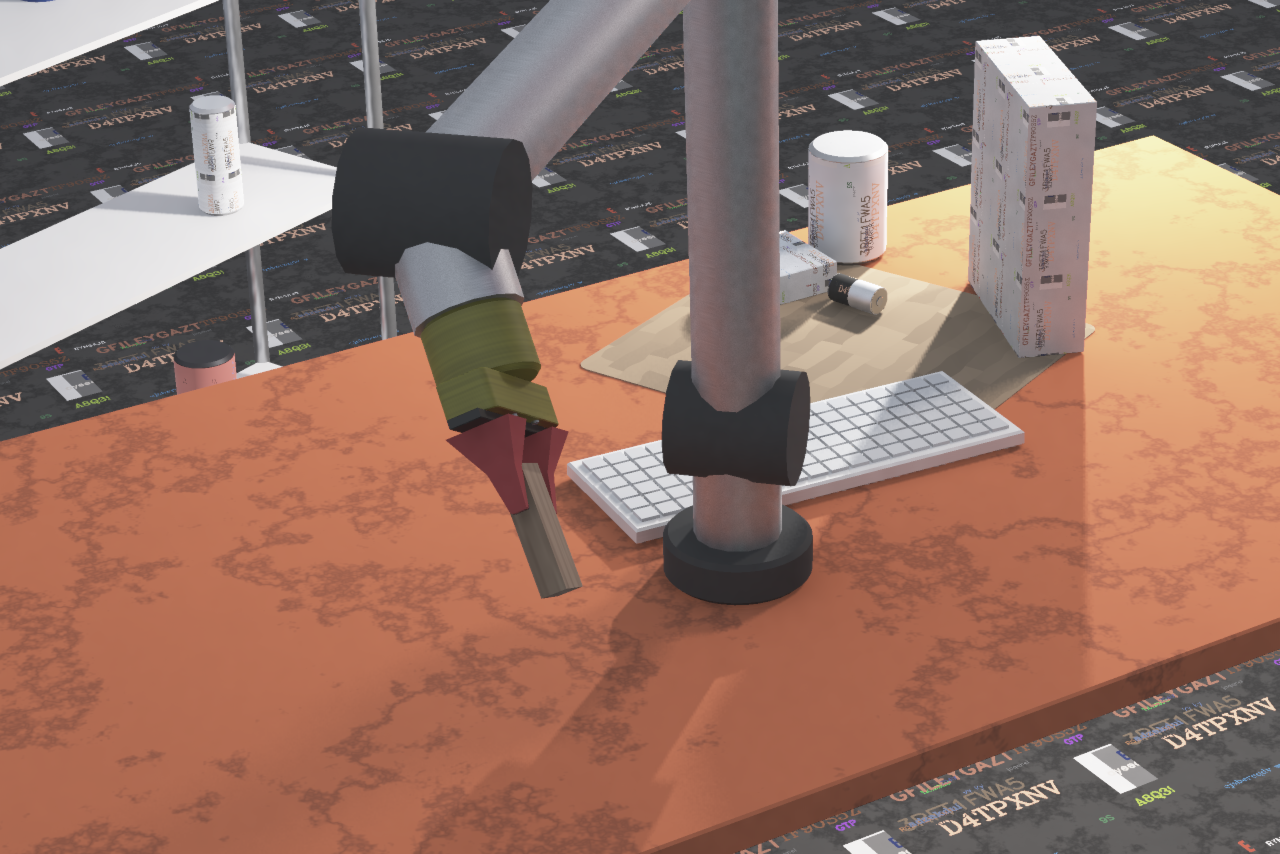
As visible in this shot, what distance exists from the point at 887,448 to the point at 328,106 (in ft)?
10.69

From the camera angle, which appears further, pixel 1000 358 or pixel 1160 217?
pixel 1160 217

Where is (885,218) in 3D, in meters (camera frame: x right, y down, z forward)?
(0.232, -0.197, 2.785)

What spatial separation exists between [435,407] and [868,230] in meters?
0.48

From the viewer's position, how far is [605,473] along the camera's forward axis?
2388mm

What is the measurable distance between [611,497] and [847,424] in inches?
8.90

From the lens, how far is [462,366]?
5.525 ft

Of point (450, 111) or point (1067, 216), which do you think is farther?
point (1067, 216)

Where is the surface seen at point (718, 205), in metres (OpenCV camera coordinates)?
(0.056, -0.158, 2.101)

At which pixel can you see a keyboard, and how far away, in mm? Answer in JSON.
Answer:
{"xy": [835, 451], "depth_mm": 2414}

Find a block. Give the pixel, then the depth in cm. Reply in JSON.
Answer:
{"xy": [544, 539], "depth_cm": 167.4}

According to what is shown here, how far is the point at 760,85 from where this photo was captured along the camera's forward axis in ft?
6.76

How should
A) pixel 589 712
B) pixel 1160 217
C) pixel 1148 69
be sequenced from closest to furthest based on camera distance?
pixel 589 712
pixel 1160 217
pixel 1148 69

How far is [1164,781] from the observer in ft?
11.43

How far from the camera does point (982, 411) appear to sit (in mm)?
2471

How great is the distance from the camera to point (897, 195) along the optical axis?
5078 mm

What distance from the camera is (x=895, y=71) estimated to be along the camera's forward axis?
18.429 ft

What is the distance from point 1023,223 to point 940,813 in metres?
1.09

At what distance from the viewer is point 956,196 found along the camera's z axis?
292.9 cm
